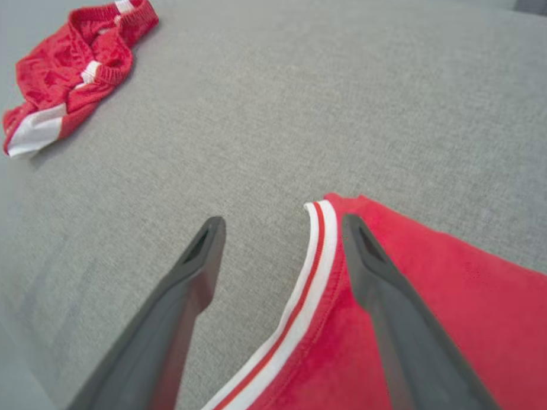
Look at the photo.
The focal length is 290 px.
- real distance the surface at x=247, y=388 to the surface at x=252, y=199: 0.120 meters
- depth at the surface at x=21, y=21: 0.631 meters
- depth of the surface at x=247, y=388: 0.148 meters
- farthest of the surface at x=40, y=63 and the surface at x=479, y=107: the surface at x=40, y=63
